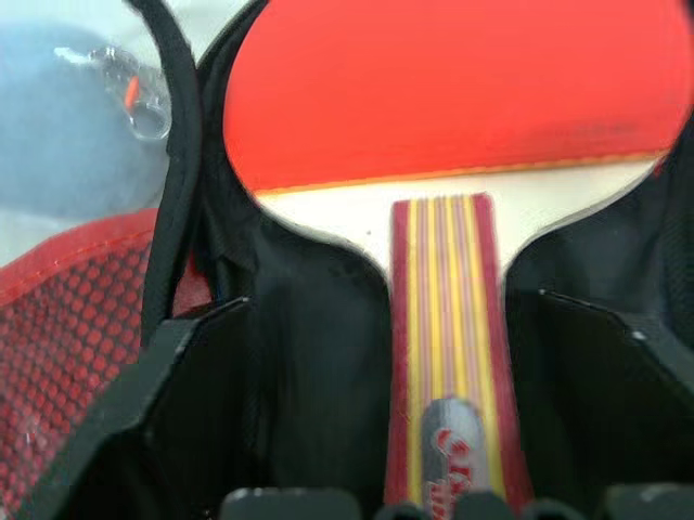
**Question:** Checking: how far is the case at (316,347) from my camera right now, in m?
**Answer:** About 0.107 metres.

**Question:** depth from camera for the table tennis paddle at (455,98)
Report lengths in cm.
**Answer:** It's 11.1 centimetres away.

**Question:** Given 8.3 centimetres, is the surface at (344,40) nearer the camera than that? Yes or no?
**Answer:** No

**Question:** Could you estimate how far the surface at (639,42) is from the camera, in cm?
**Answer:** About 11.1 centimetres from the camera.

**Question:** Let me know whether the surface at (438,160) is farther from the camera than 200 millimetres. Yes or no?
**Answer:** No

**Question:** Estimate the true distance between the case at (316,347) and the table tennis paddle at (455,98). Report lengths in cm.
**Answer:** Looks like 7.4 centimetres.

